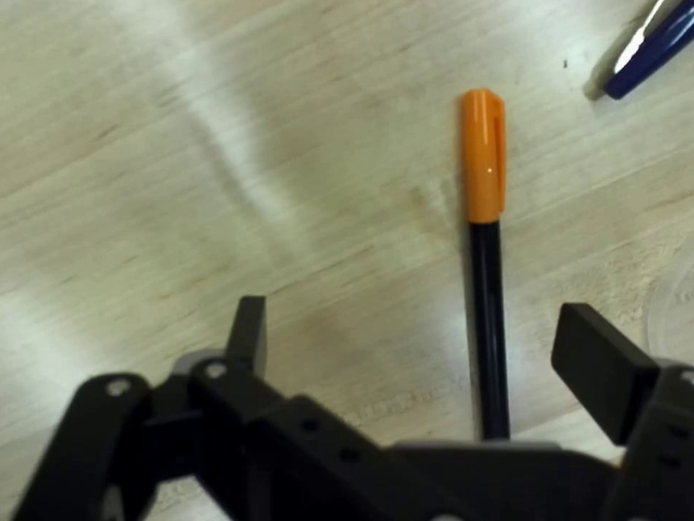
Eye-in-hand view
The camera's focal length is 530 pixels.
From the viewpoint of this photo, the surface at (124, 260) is 180mm away.
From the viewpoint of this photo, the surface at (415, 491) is 73mm away.
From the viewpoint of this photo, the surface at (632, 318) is 197mm away.
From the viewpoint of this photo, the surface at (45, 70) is 162mm away.
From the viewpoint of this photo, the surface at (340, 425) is 90mm away.
